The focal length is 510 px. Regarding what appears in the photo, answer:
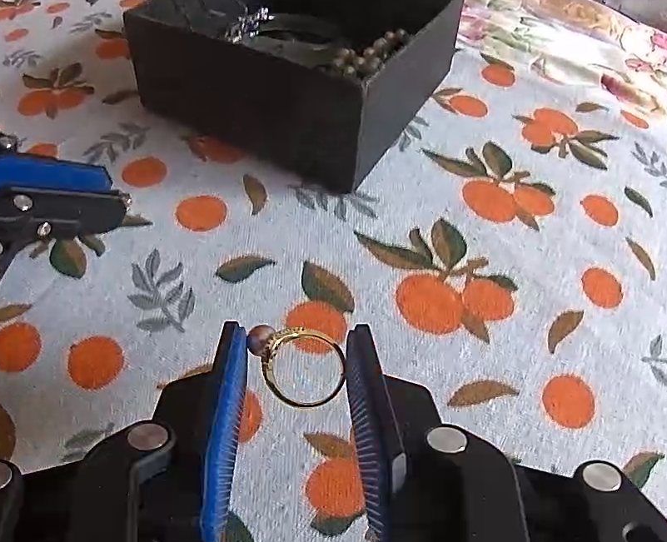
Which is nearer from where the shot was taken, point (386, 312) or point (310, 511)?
point (310, 511)

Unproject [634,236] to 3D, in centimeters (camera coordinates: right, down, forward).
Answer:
(14.3, -1.2, 21.2)

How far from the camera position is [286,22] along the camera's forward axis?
292 millimetres

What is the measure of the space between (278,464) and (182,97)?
16.7 cm

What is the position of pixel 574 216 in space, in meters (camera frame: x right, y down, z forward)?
(0.112, -0.023, 0.218)

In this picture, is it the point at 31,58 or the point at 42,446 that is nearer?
the point at 42,446

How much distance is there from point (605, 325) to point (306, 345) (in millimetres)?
117

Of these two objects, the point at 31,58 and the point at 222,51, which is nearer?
the point at 222,51

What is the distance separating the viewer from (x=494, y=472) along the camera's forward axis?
2.87 inches

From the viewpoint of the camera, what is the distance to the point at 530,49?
0.92m

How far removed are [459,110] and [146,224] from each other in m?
0.17

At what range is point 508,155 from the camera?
0.789 ft

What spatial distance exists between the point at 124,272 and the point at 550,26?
3.806 feet

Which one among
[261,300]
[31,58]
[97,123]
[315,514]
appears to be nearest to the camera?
[315,514]

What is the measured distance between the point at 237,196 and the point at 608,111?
0.23 metres

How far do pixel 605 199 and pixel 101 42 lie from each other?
0.32 m

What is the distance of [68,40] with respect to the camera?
0.29m

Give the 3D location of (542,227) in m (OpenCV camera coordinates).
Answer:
(0.092, -0.017, 0.212)

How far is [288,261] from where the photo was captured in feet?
0.63

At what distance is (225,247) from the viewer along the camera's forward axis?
0.639ft

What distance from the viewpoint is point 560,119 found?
265 mm

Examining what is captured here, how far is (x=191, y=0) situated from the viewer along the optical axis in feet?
0.77

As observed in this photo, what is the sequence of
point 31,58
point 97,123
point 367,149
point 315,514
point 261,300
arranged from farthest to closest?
point 31,58
point 97,123
point 367,149
point 261,300
point 315,514
